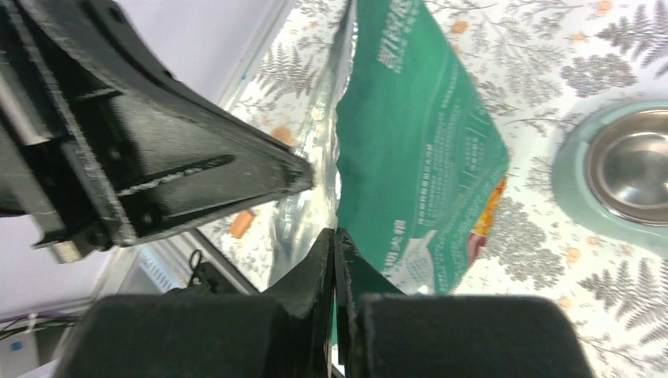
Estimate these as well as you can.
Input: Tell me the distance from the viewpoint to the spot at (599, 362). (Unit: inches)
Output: Roughly 15.1 inches from the viewpoint.
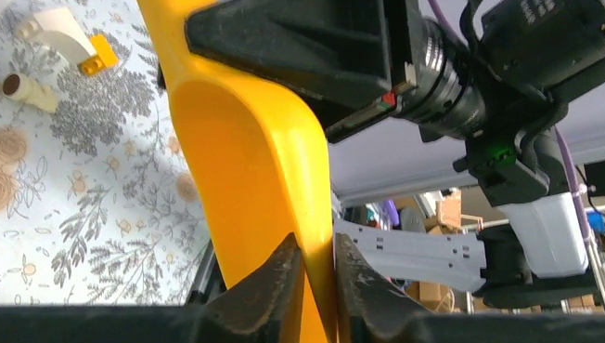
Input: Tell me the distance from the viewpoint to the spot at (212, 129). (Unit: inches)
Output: Roughly 6.3 inches from the viewpoint.
